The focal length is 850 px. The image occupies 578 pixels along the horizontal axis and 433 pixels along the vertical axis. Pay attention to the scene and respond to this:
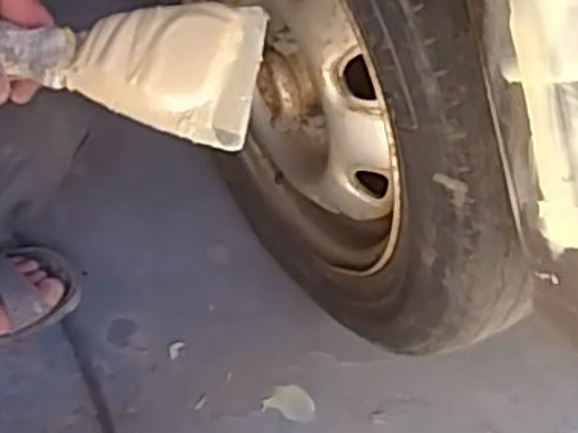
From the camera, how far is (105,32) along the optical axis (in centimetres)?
43.5

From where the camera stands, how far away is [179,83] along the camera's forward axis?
0.428 metres

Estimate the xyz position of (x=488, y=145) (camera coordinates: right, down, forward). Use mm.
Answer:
(122, -43, 520)

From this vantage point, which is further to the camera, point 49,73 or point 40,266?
point 40,266

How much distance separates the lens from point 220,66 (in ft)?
1.411

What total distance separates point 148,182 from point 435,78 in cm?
50.4

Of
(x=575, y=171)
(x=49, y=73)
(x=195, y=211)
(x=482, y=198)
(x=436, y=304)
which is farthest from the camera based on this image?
(x=195, y=211)

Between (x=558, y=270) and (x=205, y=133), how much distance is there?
200 millimetres

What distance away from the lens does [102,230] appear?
930 mm

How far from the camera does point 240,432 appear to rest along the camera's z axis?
0.817m

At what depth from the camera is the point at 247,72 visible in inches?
17.03

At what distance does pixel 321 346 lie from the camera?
34.21 inches

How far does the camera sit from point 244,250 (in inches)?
36.23

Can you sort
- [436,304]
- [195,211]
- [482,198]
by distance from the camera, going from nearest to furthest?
[482,198] < [436,304] < [195,211]

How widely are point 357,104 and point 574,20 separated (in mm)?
302

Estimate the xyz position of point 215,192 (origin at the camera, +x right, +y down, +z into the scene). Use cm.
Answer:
(-8.0, -2.5, 94.6)

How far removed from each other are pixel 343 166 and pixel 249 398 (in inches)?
10.99

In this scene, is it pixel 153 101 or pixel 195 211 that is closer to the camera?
pixel 153 101

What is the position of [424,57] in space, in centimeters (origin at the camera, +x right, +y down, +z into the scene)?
(8.1, -9.4, 50.8)

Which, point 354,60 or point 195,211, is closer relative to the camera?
point 354,60

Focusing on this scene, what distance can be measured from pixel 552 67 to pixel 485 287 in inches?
9.81

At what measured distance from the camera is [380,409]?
0.832 m

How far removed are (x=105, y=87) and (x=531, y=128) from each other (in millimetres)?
208
